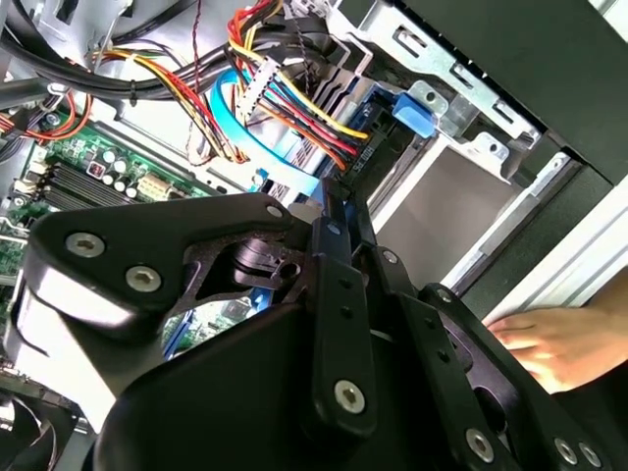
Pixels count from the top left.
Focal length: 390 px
- estimated depth of point 183,154: 12 inches.
- point 408,144 distance to camera: 6 inches.
- point 143,286 z-depth: 3 inches.
- point 62,255 observed depth: 3 inches.
- farthest of point 351,352 and point 307,117: Point 307,117.
